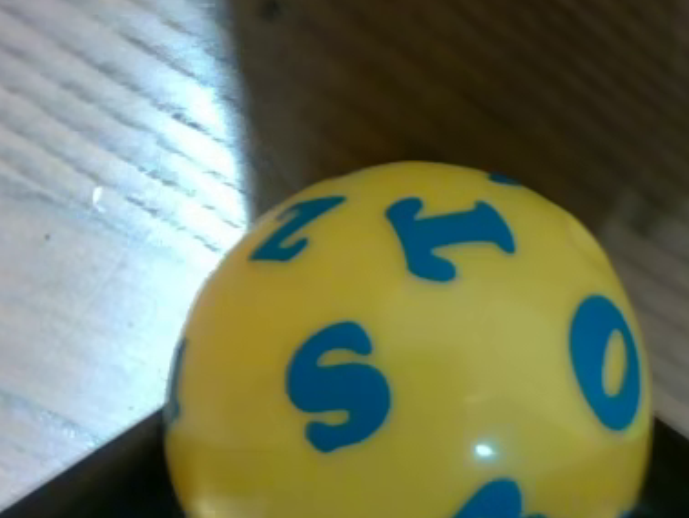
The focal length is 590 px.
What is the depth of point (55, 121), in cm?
10.0
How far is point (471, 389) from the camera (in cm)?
6.2
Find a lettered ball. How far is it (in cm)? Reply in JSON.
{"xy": [409, 411], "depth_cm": 6.1}
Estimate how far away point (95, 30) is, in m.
0.09
